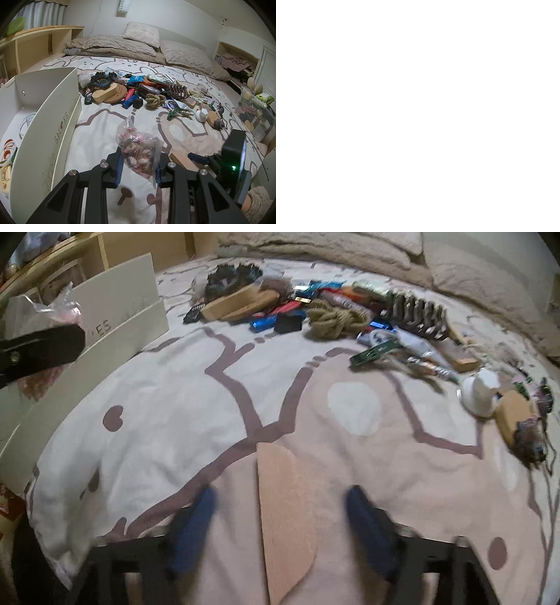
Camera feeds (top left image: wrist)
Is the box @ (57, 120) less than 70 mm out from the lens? No
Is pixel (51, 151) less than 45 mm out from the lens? No
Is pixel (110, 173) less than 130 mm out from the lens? Yes
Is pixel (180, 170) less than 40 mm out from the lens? No
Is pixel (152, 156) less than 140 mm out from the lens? Yes
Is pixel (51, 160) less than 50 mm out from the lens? No
